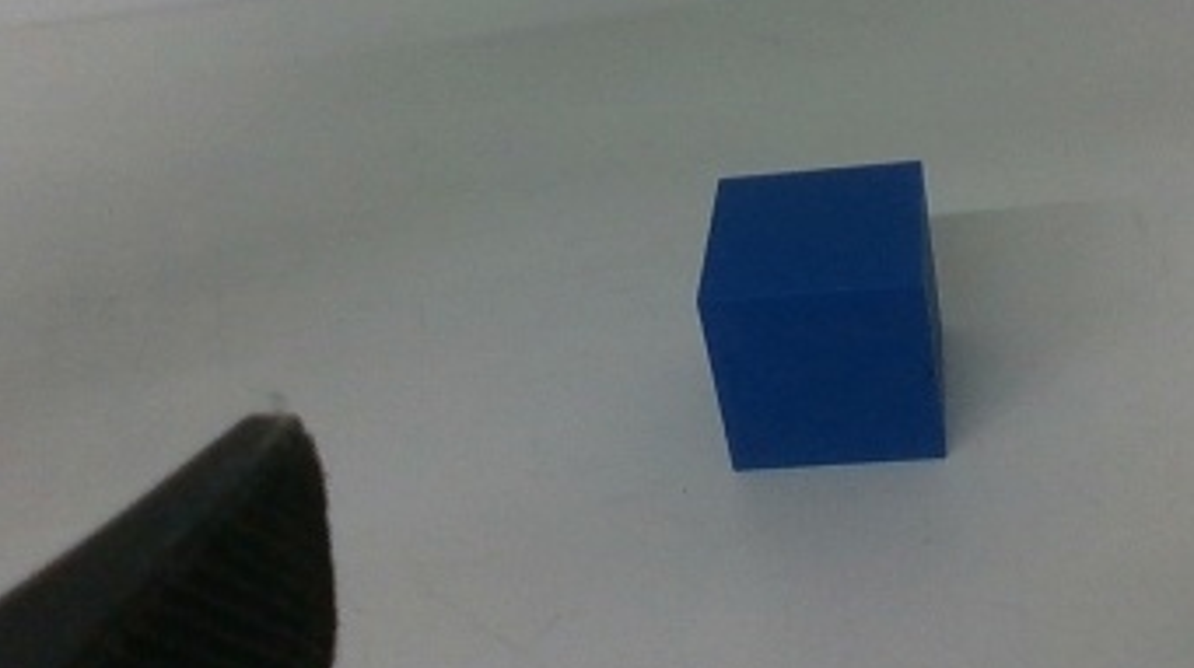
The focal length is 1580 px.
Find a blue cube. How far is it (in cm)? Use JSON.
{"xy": [821, 327], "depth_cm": 33.9}
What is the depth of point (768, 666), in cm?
32.7
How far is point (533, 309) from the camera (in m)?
0.442
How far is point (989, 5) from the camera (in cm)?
56.0
